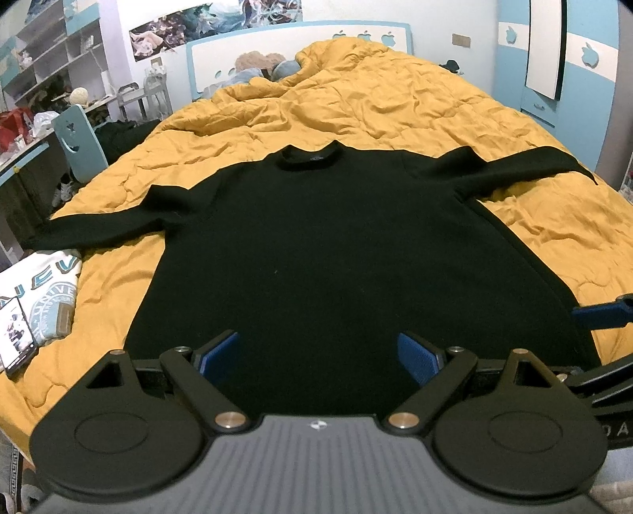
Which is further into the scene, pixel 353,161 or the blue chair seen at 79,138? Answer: blue chair seen at 79,138
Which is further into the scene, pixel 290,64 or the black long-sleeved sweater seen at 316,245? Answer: pixel 290,64
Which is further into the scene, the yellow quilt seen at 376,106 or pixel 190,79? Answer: pixel 190,79
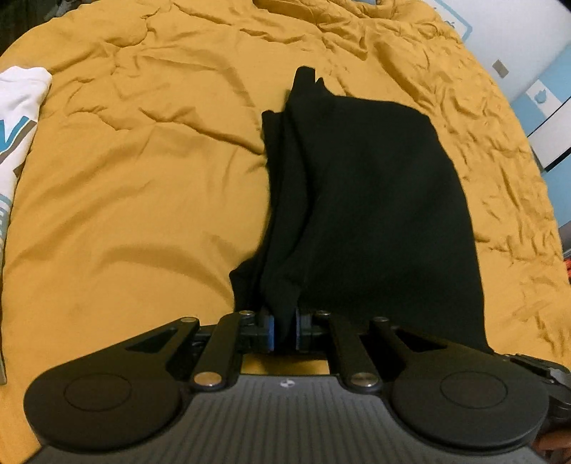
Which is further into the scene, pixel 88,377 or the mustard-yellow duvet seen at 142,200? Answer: mustard-yellow duvet seen at 142,200
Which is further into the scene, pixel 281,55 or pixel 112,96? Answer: pixel 281,55
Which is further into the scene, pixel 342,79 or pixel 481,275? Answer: pixel 342,79
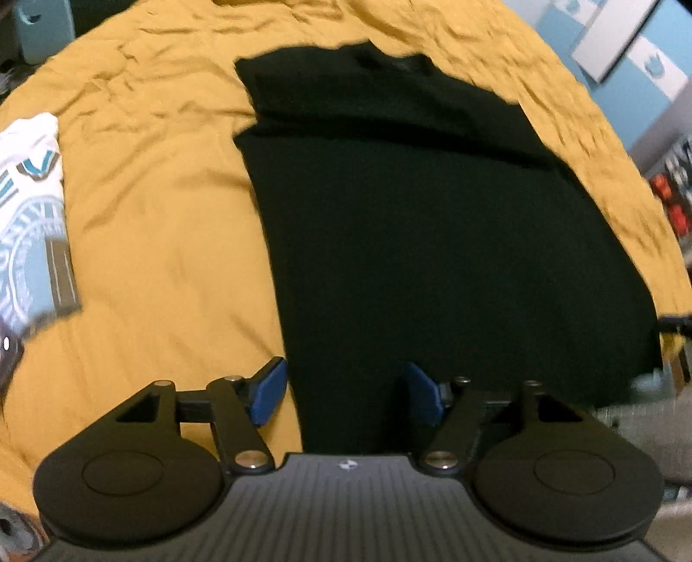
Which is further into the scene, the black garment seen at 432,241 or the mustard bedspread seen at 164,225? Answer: black garment
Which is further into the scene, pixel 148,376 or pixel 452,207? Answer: pixel 452,207
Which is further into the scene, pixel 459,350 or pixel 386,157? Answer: pixel 386,157
